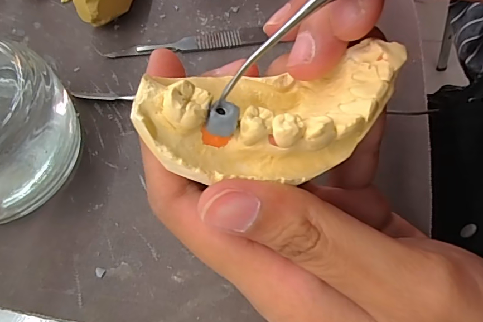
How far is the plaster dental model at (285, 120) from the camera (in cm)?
9.2
